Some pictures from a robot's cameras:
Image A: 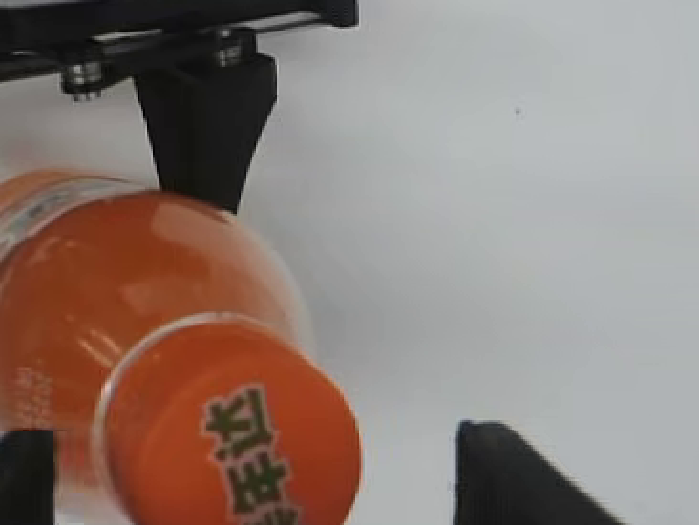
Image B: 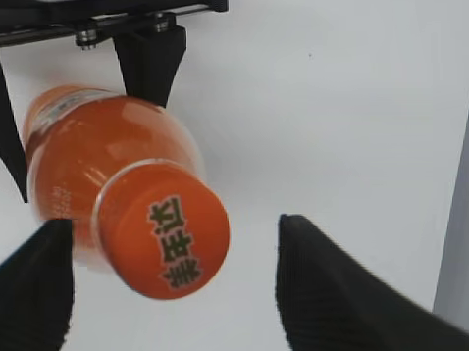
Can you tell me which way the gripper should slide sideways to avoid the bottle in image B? Right
